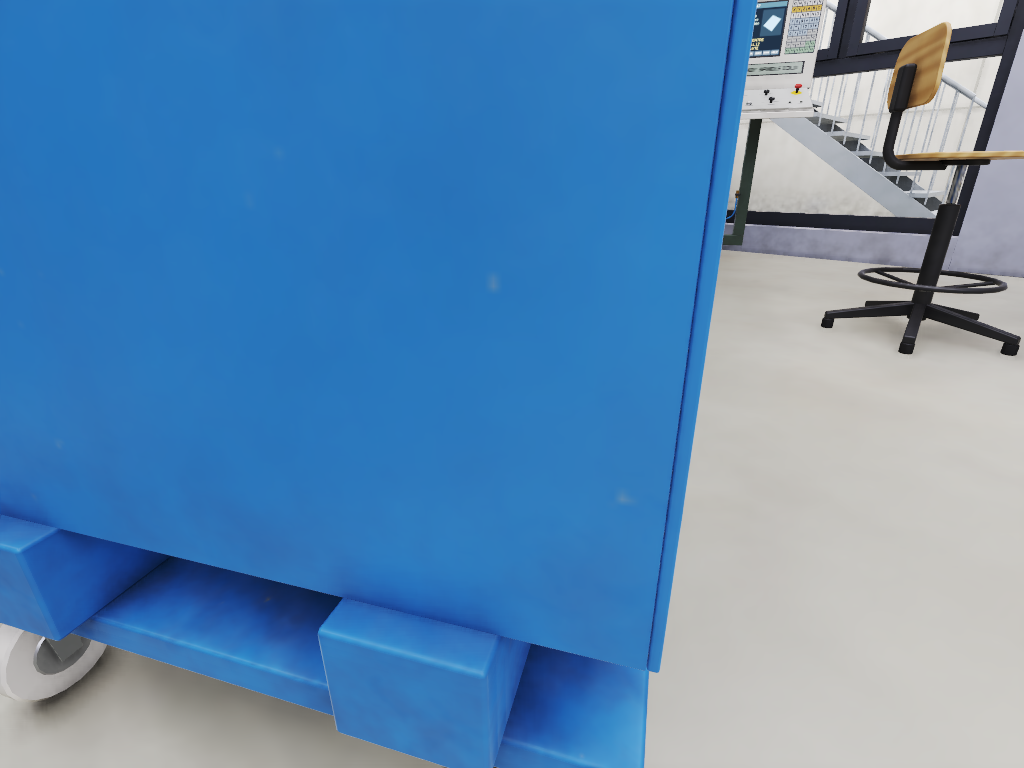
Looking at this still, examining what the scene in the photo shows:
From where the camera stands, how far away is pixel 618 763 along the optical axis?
14.02 inches

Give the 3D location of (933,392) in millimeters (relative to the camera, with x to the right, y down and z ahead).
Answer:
(1183, 24, 1433)

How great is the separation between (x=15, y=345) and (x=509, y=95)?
1.297ft

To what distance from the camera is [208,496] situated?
365 millimetres

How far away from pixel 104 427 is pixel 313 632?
242mm

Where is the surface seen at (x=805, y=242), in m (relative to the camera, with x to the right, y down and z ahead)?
(2.157, -1.040, 3.752)

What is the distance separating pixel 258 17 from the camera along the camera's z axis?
0.760 feet

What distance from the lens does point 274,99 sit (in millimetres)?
244

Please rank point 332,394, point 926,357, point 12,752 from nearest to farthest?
point 332,394, point 12,752, point 926,357

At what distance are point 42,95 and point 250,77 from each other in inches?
5.47

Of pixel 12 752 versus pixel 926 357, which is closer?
pixel 12 752

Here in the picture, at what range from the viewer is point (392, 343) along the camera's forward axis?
0.901ft

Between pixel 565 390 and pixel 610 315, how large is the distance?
0.146 feet

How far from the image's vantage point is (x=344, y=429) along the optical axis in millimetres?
306

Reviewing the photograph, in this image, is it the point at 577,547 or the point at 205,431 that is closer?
the point at 577,547

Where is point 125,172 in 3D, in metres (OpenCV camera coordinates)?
(-0.214, -0.117, 0.283)

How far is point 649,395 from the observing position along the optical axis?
0.802 ft

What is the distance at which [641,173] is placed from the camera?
211mm

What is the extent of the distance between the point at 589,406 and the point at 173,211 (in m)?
0.25

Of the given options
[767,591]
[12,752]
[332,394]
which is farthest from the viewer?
[767,591]

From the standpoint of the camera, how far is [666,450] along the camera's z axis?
0.827 feet

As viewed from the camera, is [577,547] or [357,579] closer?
[577,547]

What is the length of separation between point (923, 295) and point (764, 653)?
72.05 inches
